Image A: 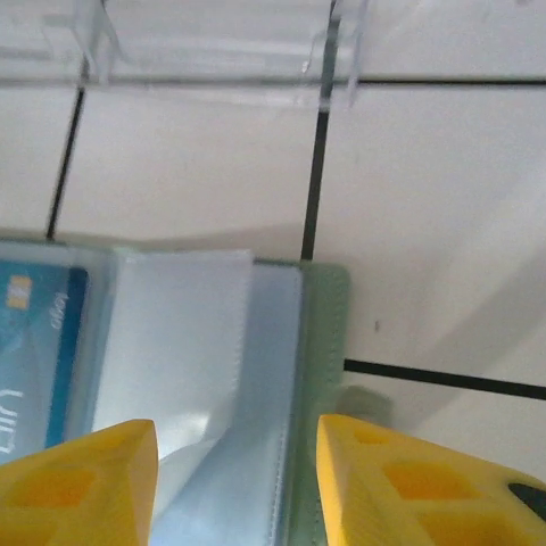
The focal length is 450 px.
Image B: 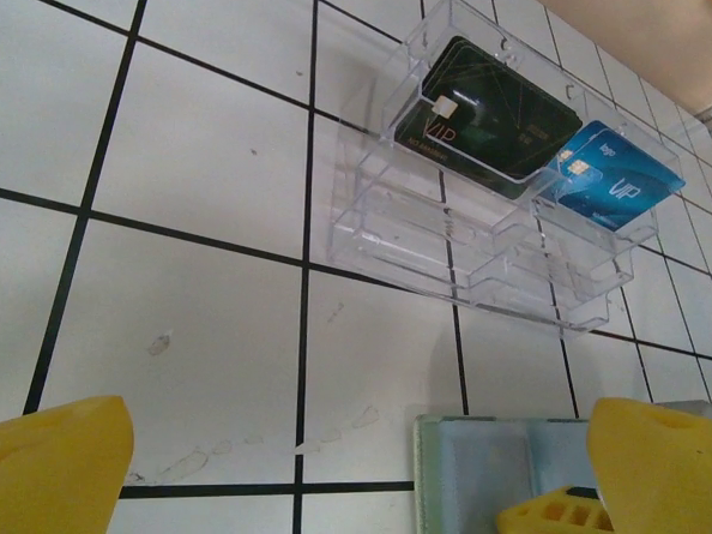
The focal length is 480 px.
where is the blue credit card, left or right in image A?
Left.
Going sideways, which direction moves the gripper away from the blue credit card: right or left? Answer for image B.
Left.
